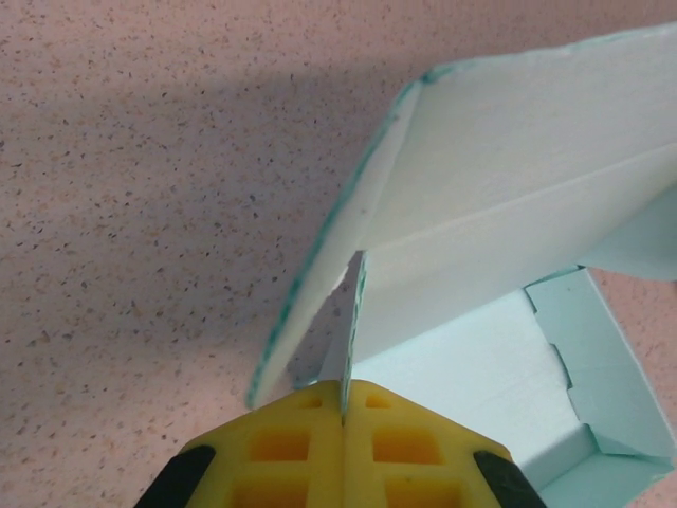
**Question:** How much farther away does the spot at pixel (x=459, y=418) sit than the spot at pixel (x=351, y=441)?
**Answer:** 151 millimetres.

**Question:** Tell me how far into the scene the spot at pixel (x=255, y=392) sits, measured from the camera.
**Answer:** 200 millimetres.

**Question:** For the log: distance between the spot at pixel (x=255, y=392) and the spot at pixel (x=351, y=441)?
**Answer:** 146 millimetres.

**Question:** quick check: the spot at pixel (x=288, y=207) or the spot at pixel (x=120, y=306) closer to cam?
**Answer:** The spot at pixel (x=120, y=306).

